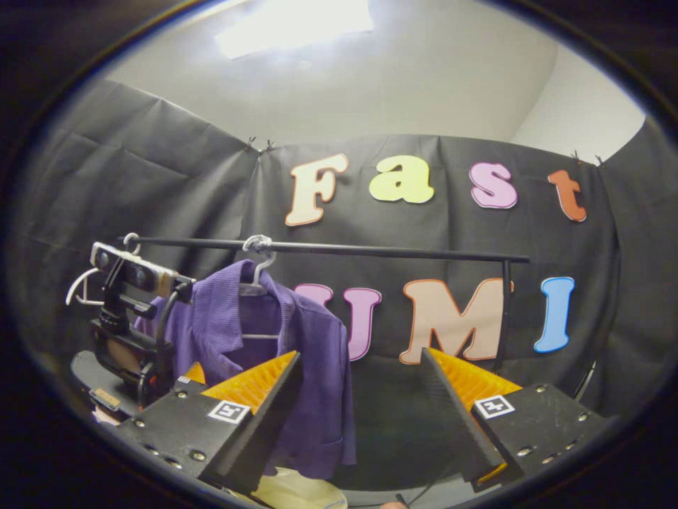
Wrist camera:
- please estimate depth for the surface at (539, 316)
- 491 millimeters
- Depth ordering question: the surface at (508, 312) in front of the surface at (335, 197) relative to the camera? (Y/N)
- Y
- What's the z-distance of the surface at (513, 238) from the camera?
- 601 millimeters
- In this picture, how far from the camera is the surface at (479, 184)?
- 695 millimeters
- What depth would a depth sensor at the camera report for the surface at (388, 362)?
- 620 millimeters
- Give me the range from the camera to the surface at (424, 261).
- 657 millimeters
